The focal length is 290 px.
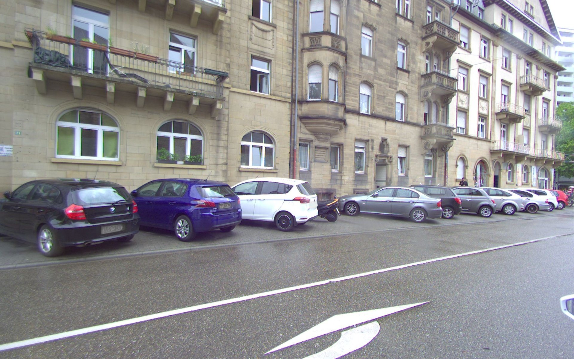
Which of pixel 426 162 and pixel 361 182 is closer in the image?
pixel 361 182

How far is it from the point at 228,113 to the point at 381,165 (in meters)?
11.9

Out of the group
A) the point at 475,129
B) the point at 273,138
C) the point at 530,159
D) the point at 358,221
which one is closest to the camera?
the point at 358,221

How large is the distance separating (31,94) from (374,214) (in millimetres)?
13835

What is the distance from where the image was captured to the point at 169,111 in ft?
40.7

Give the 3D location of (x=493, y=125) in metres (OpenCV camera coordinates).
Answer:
(19.86, -5.23, 28.64)

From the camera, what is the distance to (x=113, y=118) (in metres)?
11.6

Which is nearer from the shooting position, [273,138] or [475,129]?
[273,138]

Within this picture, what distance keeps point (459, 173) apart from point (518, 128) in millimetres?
12419

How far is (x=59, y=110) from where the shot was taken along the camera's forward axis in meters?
10.7

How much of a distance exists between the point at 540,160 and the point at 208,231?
41734 mm

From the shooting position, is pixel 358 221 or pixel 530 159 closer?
pixel 358 221

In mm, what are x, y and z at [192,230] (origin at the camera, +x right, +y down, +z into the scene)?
(-2351, 1136, 7128)

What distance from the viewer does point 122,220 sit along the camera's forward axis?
626 cm

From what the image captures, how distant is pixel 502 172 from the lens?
97.3 feet

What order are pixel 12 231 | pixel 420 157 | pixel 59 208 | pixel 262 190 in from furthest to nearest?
pixel 420 157 > pixel 262 190 > pixel 12 231 > pixel 59 208

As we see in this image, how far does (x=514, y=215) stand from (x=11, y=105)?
22.8 metres

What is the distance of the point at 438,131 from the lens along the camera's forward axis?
72.2ft

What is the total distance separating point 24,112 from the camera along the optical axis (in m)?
9.99

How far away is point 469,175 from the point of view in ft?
86.4

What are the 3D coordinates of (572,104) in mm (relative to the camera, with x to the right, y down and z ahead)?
(66238, -17246, 68929)

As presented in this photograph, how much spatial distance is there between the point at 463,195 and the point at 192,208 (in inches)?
580

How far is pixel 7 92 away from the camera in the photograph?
33.0ft
